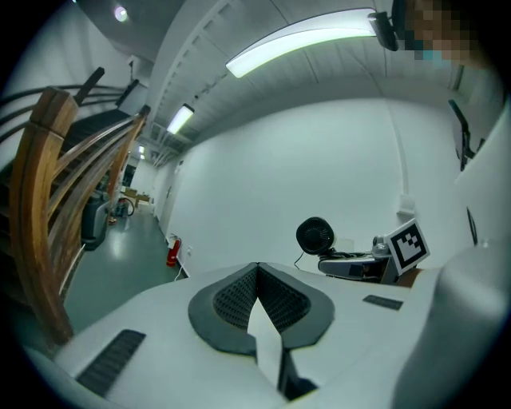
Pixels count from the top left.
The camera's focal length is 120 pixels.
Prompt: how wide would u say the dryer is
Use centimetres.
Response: 6.9 cm

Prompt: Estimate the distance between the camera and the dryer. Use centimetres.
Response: 21.4 cm

